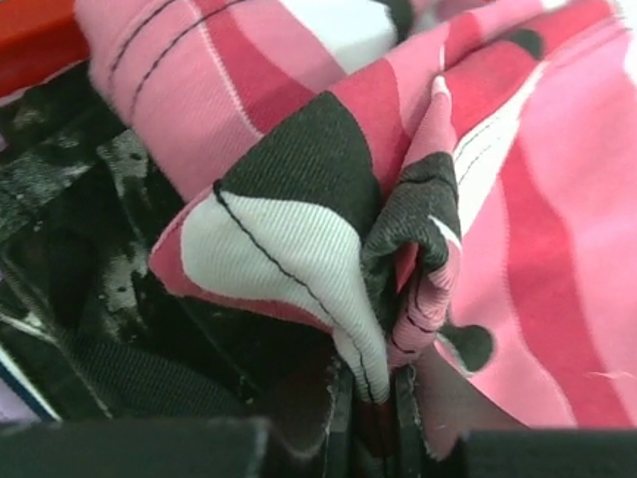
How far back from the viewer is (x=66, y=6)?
21.5 centimetres

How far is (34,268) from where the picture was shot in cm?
20.5

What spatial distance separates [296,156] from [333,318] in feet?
0.102

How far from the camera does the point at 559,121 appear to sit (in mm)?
184

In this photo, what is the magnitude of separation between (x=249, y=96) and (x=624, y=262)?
12.8cm

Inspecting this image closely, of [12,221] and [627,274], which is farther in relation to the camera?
[12,221]

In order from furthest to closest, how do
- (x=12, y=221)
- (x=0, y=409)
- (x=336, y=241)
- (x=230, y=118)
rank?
(x=0, y=409) > (x=12, y=221) > (x=230, y=118) > (x=336, y=241)

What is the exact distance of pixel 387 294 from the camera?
0.347 ft

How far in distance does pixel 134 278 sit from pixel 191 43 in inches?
3.67

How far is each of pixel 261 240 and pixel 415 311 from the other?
3.0 centimetres

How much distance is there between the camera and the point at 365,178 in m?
0.113

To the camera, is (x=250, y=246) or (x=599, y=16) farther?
(x=599, y=16)

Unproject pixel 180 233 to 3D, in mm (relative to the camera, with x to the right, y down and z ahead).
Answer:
(-25, -1, 109)

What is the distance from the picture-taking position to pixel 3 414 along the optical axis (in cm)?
24.2

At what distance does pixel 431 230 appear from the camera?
0.098 m

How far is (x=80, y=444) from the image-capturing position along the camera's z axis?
36 mm

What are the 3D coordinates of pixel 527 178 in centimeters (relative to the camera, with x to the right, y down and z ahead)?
(6.5, -1.9, 17.4)

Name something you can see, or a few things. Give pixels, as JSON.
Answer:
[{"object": "fabric", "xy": [496, 184]}]
